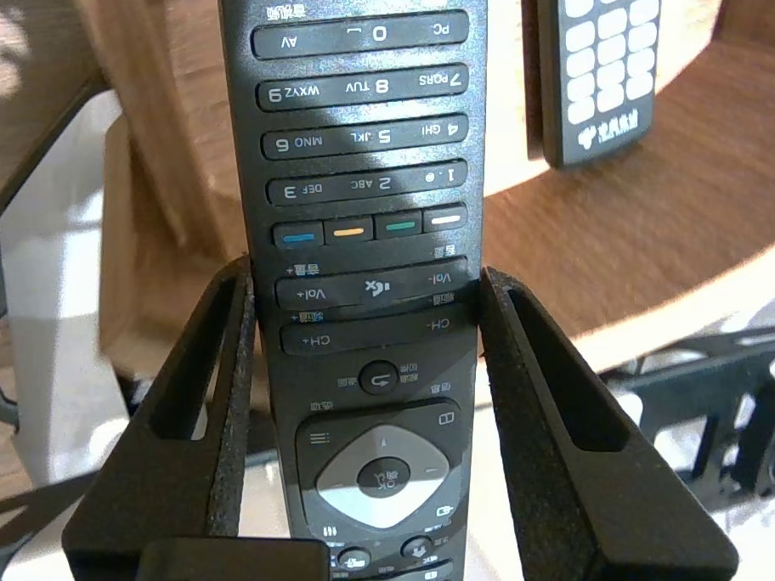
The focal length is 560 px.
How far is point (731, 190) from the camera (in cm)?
22.6
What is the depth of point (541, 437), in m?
0.07
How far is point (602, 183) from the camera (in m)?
0.26
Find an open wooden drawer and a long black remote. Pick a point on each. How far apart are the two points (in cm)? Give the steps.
Open wooden drawer: pixel (715, 180), depth ≈ 23.3 cm
Long black remote: pixel (368, 153), depth ≈ 9.7 cm
Gap in the image plane ≈ 15.8 cm
Depth gap = 23.3 - 9.7 = 13.6 cm
Straight-line distance = sqrt(gap in the image plane^2 + depth gap^2) = sqrt(15.8^2 + 13.6^2) = 20.8 cm
